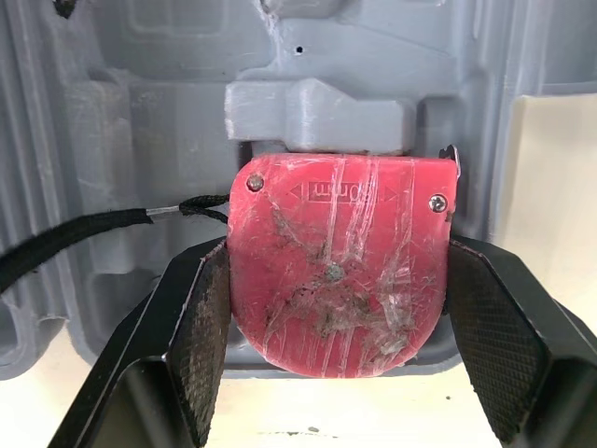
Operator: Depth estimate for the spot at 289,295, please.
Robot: The scene depth at the spot at 289,295 is 8.9 cm.
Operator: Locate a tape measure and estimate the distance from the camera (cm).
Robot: 336,271, 8.8 cm
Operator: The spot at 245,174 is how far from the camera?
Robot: The z-distance from the camera to the spot at 245,174 is 9.0 cm.
